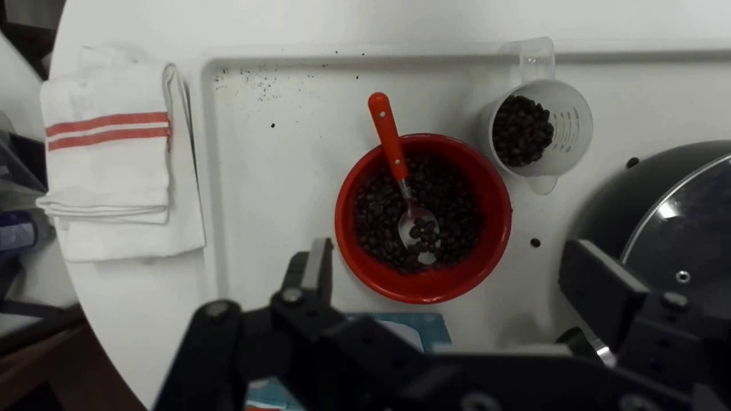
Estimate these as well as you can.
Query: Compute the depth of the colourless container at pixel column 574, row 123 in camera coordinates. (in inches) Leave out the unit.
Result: 13.9
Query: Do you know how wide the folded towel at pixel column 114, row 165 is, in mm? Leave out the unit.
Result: 144
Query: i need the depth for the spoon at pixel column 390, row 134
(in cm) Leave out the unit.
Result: 33.4
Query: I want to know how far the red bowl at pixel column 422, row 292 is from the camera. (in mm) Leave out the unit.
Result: 404
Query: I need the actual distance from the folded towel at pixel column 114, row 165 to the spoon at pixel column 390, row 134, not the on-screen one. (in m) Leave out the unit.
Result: 0.270
